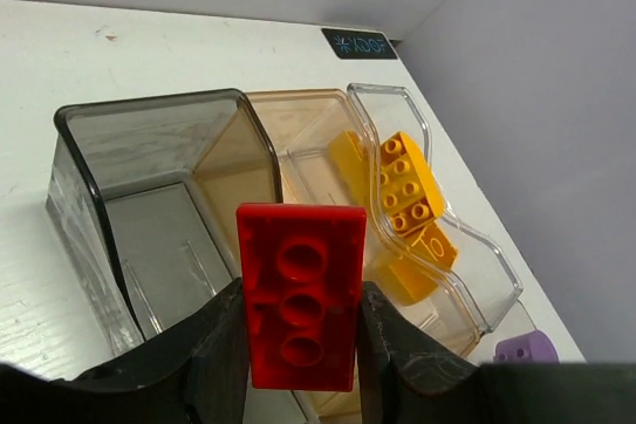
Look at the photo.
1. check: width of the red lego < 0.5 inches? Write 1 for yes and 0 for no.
0
